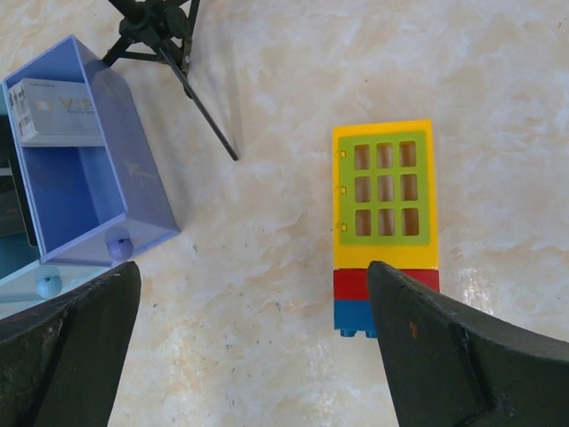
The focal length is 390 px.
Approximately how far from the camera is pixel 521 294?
0.252 metres

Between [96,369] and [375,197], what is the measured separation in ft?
0.627

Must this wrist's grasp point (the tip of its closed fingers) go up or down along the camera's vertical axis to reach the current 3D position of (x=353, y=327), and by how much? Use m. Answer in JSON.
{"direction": "down", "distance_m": 0.051}

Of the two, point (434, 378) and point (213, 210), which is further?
point (213, 210)

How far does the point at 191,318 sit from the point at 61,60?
0.237 meters

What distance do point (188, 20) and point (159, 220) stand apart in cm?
15.6

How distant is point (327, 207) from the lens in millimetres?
293

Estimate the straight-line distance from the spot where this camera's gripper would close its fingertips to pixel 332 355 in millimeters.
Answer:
157

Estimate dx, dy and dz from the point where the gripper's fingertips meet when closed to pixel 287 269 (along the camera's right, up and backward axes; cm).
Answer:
(1.4, -2.1, -14.6)

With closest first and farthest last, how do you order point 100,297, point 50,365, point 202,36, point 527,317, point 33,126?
point 50,365 < point 100,297 < point 527,317 < point 33,126 < point 202,36

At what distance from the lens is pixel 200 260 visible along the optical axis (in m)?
0.314

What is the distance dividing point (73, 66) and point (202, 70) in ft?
0.353

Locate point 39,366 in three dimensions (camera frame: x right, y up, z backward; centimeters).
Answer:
(-5.2, -3.2, -7.7)

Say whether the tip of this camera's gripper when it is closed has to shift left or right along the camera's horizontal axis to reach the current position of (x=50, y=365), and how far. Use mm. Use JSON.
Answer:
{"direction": "left", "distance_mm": 39}

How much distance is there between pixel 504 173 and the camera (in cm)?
26.6

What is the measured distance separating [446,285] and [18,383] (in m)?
0.252

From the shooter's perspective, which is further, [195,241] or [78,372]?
[195,241]

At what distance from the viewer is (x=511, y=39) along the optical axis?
27.8cm

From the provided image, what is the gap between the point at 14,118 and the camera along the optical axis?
0.291 meters

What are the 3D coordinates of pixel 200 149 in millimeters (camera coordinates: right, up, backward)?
(-73, 55, -330)

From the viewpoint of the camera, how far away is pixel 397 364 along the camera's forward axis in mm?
118

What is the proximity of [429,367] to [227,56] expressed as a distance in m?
0.311

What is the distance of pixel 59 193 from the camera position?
1.001ft

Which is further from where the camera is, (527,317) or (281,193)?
(281,193)

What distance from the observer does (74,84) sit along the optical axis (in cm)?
32.1

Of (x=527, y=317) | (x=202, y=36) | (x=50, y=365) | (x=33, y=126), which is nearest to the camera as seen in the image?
(x=50, y=365)

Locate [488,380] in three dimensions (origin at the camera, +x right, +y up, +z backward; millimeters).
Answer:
(38, -31, -73)
